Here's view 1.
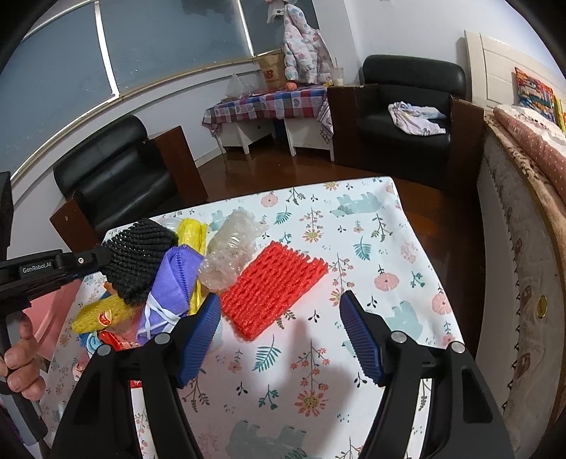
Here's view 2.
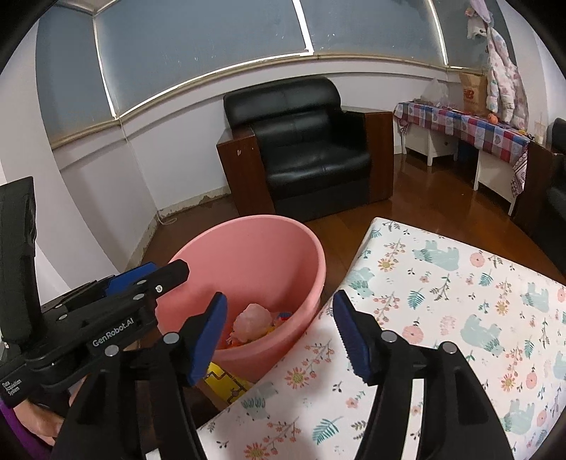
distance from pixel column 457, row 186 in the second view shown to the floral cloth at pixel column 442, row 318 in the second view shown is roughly 62.5 in
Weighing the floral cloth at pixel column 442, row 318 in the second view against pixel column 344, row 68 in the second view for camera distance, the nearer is the floral cloth at pixel column 442, row 318 in the second view.
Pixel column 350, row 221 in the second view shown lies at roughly 44.4 in from the camera.
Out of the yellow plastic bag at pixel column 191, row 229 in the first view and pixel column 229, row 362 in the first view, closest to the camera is pixel column 229, row 362 in the first view.
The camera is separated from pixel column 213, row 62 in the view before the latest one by 61.4 in.
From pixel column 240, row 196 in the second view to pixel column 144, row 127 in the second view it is 43.9 in.
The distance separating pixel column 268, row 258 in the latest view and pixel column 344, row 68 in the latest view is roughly 67.2 in.
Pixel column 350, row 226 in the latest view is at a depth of 43.2 in.
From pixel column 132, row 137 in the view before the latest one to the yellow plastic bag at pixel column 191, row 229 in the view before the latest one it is 62.8 in.
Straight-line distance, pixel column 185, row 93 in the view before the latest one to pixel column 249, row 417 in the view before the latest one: 87.3 in.
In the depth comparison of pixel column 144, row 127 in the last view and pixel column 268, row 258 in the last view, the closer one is pixel column 268, row 258 in the last view.
